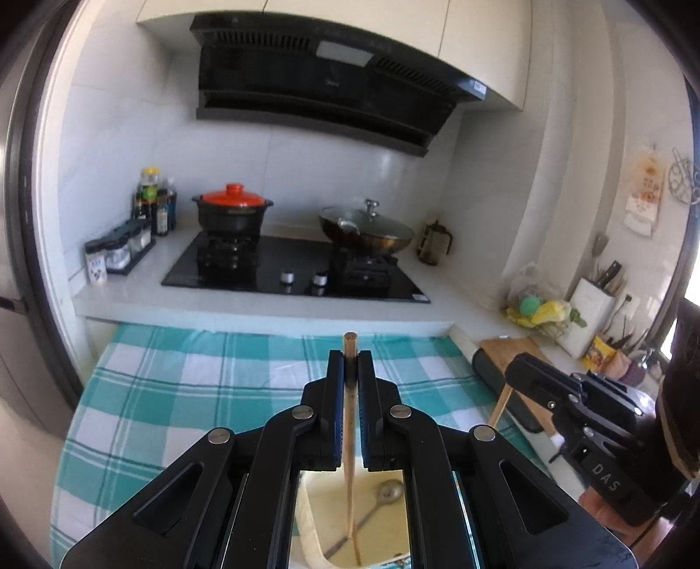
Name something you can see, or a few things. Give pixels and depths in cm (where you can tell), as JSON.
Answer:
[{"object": "wooden chopstick", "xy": [349, 442]}, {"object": "black stove", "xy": [293, 272]}, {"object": "cream container", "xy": [315, 521]}, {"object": "metal spoon", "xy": [385, 493], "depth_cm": 30.3}, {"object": "teal checked tablecloth", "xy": [175, 394], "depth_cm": 37.5}]

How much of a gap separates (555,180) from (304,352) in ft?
3.19

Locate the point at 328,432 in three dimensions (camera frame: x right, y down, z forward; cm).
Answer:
(-0.5, 3.8, 6.5)

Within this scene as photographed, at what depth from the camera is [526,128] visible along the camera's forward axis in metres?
0.65

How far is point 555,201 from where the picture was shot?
2.359 feet

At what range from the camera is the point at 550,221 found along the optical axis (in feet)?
2.48

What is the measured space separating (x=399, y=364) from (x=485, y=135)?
0.93 m

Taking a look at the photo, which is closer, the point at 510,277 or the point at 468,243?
the point at 510,277

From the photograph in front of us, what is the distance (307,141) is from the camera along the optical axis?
2.972ft

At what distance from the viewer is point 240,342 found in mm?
535

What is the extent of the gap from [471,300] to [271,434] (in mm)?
935

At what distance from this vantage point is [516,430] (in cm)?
44.8

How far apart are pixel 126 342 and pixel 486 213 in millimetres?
1151

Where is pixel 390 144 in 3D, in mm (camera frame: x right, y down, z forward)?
(162, -548, 906)

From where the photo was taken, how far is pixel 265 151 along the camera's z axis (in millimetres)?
885

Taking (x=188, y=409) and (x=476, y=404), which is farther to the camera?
(x=476, y=404)

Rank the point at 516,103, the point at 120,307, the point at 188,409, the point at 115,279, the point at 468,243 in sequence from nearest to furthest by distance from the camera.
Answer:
the point at 188,409 → the point at 120,307 → the point at 115,279 → the point at 516,103 → the point at 468,243

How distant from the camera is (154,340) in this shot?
0.46m
